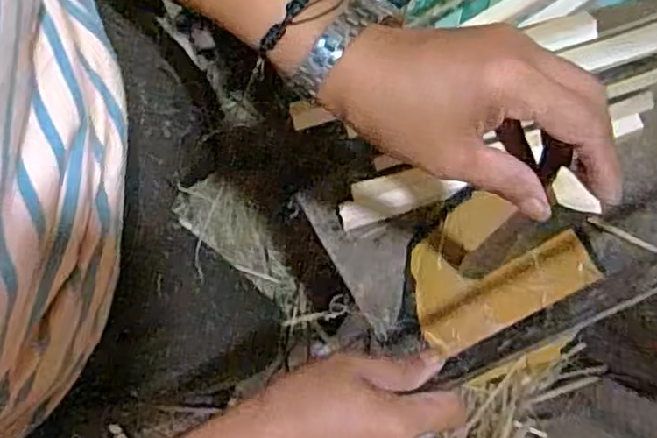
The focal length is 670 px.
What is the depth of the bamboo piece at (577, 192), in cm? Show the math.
Edges: (559, 169), (600, 214)
True span ≈ 2.8 cm
Span in pixels = √((600 − 559)² + (214 − 169)²) = 61 px
Depth = focal length × true span ÷ span in pixels = 670 × 2.8 ÷ 61 = 30.8 cm
